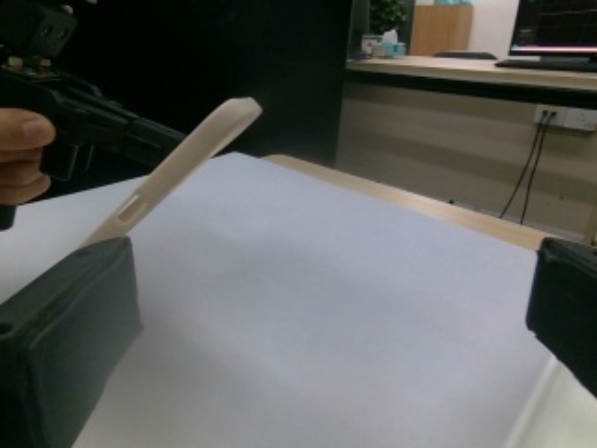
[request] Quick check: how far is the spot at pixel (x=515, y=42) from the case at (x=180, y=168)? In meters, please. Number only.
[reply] 1.83
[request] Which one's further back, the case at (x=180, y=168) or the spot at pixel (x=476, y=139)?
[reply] spot at pixel (x=476, y=139)
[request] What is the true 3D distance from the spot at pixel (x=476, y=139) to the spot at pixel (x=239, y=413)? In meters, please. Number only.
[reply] 1.45
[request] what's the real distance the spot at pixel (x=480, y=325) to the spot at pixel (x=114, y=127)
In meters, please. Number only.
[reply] 0.29
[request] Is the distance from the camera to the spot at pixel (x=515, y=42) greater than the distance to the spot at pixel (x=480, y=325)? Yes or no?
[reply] yes
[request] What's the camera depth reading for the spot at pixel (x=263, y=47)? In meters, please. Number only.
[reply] 1.52
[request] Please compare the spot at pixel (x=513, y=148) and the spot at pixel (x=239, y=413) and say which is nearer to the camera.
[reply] spot at pixel (x=239, y=413)
